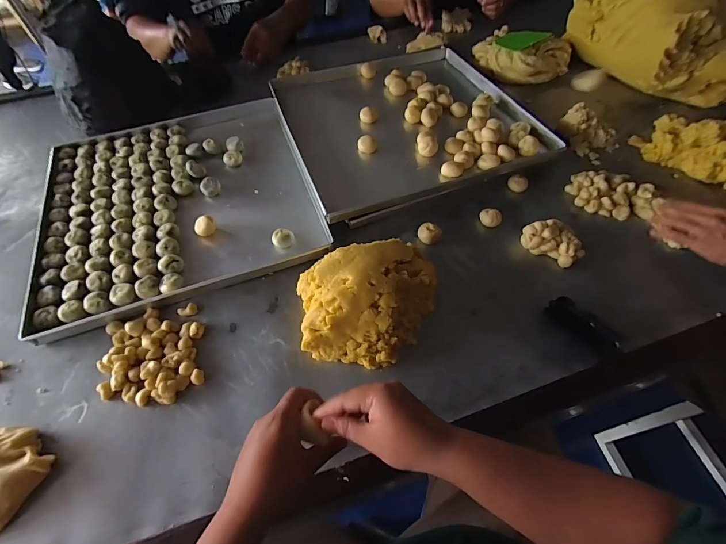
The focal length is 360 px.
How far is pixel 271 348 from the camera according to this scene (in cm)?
56.2

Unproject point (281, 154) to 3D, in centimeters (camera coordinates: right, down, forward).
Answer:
(-18.8, -26.9, 82.2)

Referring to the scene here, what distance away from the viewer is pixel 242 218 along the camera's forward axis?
0.71 metres

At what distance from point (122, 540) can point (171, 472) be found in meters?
0.08

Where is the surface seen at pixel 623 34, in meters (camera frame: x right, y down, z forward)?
(0.614, -0.560, 0.846)

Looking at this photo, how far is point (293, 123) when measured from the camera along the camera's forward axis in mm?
810

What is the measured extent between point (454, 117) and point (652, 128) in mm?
436

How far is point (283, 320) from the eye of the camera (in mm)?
587

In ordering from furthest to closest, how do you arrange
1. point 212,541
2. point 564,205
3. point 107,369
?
point 564,205, point 107,369, point 212,541

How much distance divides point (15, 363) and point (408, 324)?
61.6cm

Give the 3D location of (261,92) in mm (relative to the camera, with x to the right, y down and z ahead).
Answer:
(-287, -507, 1015)

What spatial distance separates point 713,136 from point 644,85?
220 millimetres

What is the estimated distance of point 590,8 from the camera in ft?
2.92

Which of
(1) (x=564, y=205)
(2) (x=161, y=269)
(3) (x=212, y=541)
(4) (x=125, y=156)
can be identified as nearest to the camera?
(3) (x=212, y=541)

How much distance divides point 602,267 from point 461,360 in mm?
298

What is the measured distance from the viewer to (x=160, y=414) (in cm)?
50.5

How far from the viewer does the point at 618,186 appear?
0.69 metres

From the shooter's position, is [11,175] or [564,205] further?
[11,175]

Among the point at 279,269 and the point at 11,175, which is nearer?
the point at 279,269

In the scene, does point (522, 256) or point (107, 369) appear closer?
point (107, 369)

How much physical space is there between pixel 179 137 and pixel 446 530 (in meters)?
0.89

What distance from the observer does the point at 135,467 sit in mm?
467

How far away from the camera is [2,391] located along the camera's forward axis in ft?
1.75
